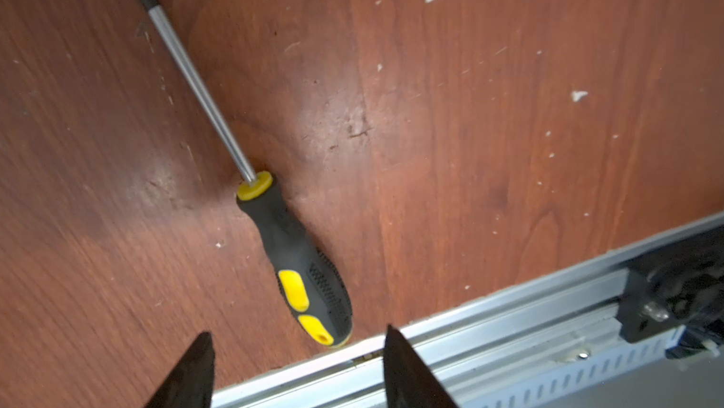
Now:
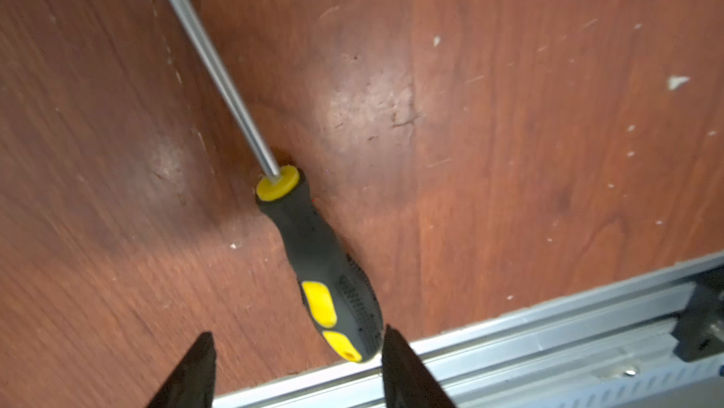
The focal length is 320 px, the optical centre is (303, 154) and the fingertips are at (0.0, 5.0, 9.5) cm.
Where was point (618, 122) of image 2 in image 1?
[536, 129]
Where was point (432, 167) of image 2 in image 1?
[386, 171]
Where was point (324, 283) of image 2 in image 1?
[296, 270]
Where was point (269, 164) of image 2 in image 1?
[247, 170]
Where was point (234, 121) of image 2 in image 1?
[216, 134]
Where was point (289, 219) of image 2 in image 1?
[265, 216]
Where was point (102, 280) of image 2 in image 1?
[101, 280]
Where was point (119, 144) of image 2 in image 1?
[120, 157]
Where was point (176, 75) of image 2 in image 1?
[169, 98]
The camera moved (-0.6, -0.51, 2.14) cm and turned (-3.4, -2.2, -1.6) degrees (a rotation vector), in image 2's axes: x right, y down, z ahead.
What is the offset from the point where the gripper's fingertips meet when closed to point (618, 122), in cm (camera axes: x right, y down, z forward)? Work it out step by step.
Same point in image 1: (536, 129)
Lens distortion: small
With the camera's turn undone = (536, 129) rotated by (3.4, 2.2, 1.6) degrees = (558, 116)
Disparity in x = 558 - 618 = -60 px
Pixels from centre = 558 - 303 = 255 px
Depth = (focal length * move right - pixels from centre * move ahead) / disparity = (320 * (-0.6) - 255 * 2.14) / (-60) = (-192 - 545.7) / (-60) = -737.7 / (-60) = 12.3 cm
Right of the camera = (x - centre x) * depth / focal length = (618 - 303) * 12.3 / 320 = 12.1 cm
Down from the camera = (y - centre y) * depth / focal length = (122 - 154) * 12.3 / 320 = -1.2 cm
From the fingertips = (right, down, depth) - fingertips = (12.1, -1.2, 12.3) - (0.0, 5.0, 9.5) = (12.1, -6.2, 2.8) cm
Between the fingers? no
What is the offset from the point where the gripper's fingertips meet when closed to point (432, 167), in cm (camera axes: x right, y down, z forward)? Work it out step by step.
Same point in image 1: (386, 171)
Lens distortion: small
With the camera's turn undone = (386, 171) rotated by (3.4, 2.2, 1.6) degrees = (399, 155)
Disparity in x = 399 - 432 = -33 px
Pixels from centre = 399 - 303 = 96 px
Depth = (focal length * move right - pixels from centre * move ahead) / disparity = (320 * (-0.6) - 96 * 2.14) / (-33) = (-192 - 205.44) / (-33) = -397.44 / (-33) = 12.0 cm
Right of the camera = (x - centre x) * depth / focal length = (432 - 303) * 12.0 / 320 = 4.8 cm
Down from the camera = (y - centre y) * depth / focal length = (167 - 154) * 12.0 / 320 = 0.5 cm
From the fingertips = (right, down, depth) - fingertips = (4.8, 0.5, 12.0) - (0.0, 5.0, 9.5) = (4.8, -4.5, 2.5) cm
Between the fingers? no
